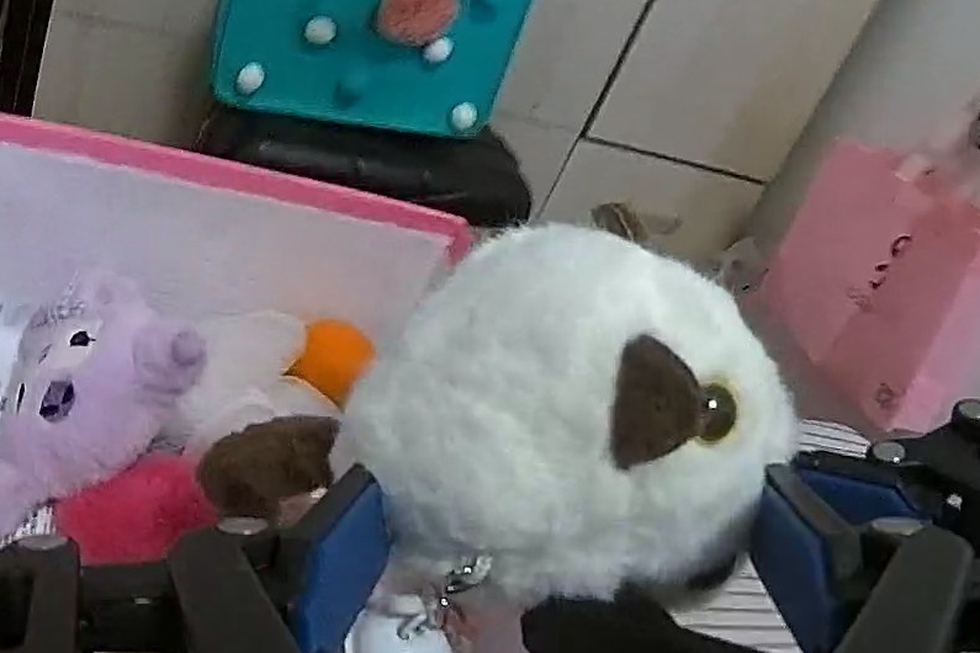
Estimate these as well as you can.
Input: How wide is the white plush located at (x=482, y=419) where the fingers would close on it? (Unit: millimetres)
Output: Roughly 64 millimeters.
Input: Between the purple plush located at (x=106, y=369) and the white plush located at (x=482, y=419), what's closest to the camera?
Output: The white plush.
